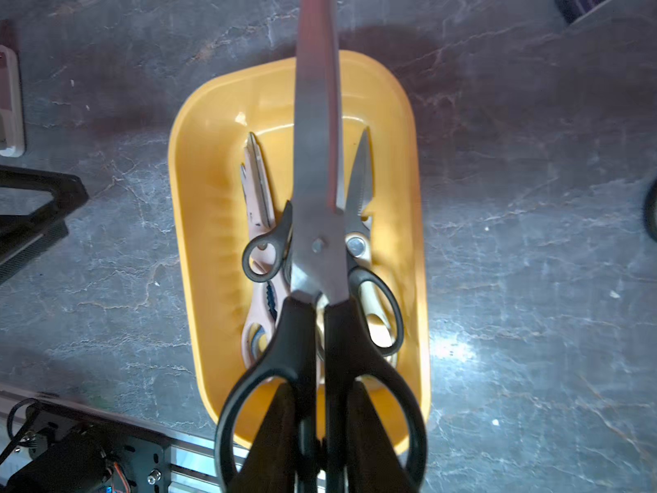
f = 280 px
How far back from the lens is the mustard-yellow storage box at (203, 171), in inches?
8.4 in.

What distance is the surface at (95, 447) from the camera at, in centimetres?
29.4 cm or so.

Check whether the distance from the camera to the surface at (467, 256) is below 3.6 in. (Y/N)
N.

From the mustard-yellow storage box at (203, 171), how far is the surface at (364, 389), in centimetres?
The distance is about 19.4 cm.

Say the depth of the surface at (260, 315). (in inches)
It's 9.5 in away.

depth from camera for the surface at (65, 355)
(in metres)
0.318 m from the camera.

